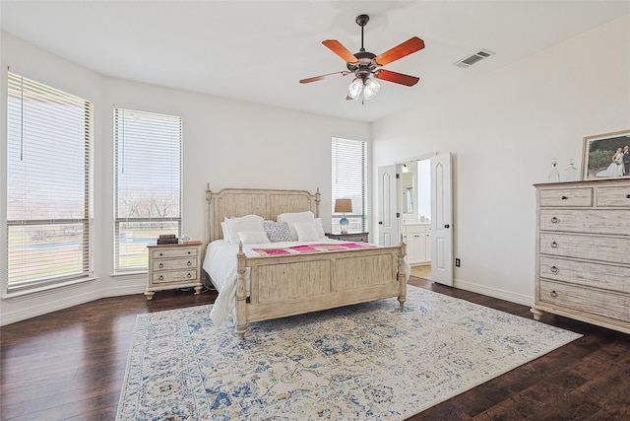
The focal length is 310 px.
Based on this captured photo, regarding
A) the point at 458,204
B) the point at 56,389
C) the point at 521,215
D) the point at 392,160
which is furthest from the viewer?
the point at 392,160

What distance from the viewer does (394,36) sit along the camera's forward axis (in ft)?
10.6

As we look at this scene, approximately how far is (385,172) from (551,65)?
9.81ft

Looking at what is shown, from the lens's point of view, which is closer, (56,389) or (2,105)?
(56,389)

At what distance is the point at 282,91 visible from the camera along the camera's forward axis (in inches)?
185

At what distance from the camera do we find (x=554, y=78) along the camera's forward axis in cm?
352

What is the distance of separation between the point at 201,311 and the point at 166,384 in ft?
5.13

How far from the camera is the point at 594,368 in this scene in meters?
2.30

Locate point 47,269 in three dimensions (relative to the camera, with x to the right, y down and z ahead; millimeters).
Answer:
(-3152, 697, 3625)

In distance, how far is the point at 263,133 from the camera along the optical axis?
5.33 metres

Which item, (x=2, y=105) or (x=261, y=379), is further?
(x=2, y=105)

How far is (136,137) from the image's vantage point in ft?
14.6

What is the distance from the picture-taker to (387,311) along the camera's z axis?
3594mm

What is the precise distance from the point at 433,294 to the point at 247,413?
3235 millimetres

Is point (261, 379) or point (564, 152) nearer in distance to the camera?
point (261, 379)

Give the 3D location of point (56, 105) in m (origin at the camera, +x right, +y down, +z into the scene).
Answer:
(-3.13, -1.26, 3.72)

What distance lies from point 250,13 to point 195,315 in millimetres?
3182

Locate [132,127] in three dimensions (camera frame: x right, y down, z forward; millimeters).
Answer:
(-2637, -1194, 4438)

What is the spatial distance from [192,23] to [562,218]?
411 cm

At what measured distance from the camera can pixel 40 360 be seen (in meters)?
2.46

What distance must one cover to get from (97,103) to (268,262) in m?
3.39

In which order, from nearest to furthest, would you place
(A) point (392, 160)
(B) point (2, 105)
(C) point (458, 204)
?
(B) point (2, 105), (C) point (458, 204), (A) point (392, 160)

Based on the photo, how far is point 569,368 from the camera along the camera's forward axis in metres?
2.31
